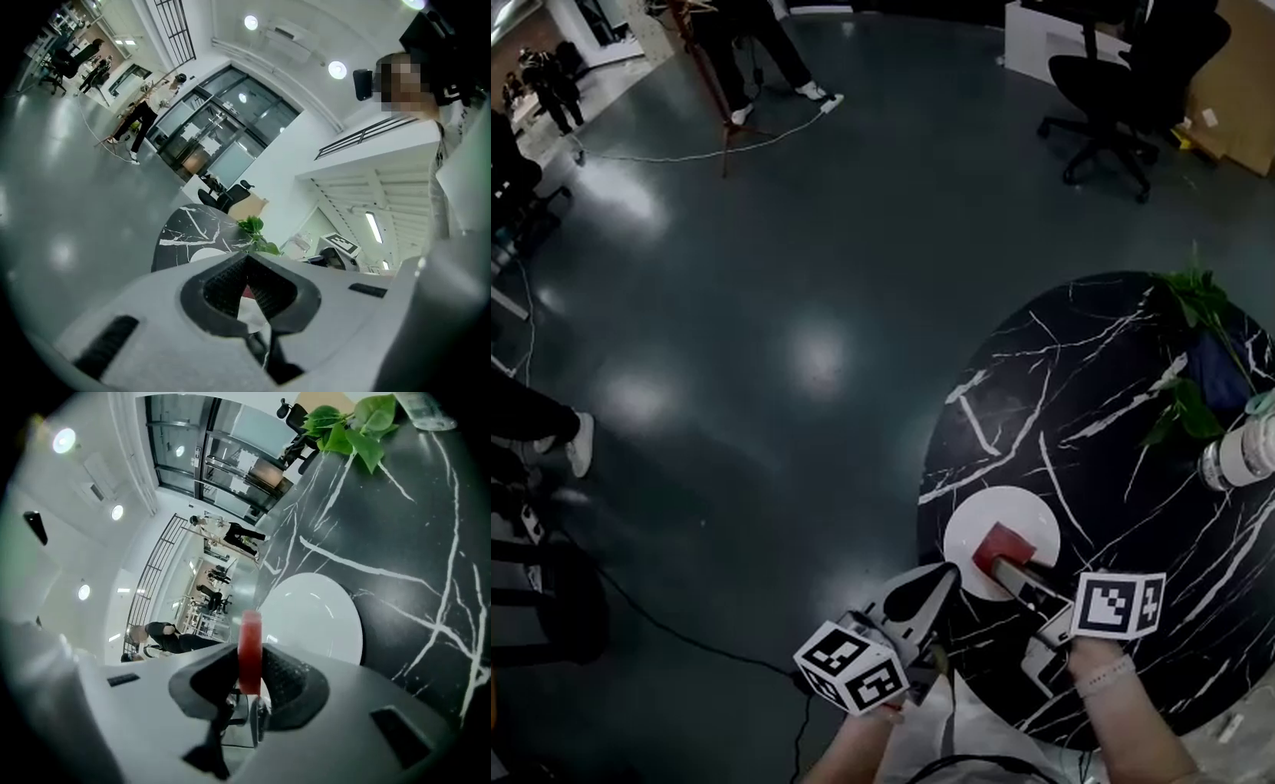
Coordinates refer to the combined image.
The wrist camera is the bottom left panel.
(1) Quick sanity check: the spot at pixel column 162, row 636 more than 8 feet out from the camera? Return JSON.
Solution: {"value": false}
(2) Estimate how far the spot at pixel column 162, row 636 lies from the white plate at pixel column 319, row 614 in the physical scene. (in feet) Return JSON.
Solution: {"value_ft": 5.3}
(3) Estimate the camera's range to the white plate at pixel column 319, row 614. (in feet) Return JSON.
Solution: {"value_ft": 0.3}
(4) Check if the spot at pixel column 216, row 610 is closer to camera than the spot at pixel column 179, row 521. Return JSON.
Solution: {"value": true}
(5) distance from the spot at pixel column 203, row 557 to the spot at pixel column 179, row 521? (in feet) Return JSON.
Solution: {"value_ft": 6.4}
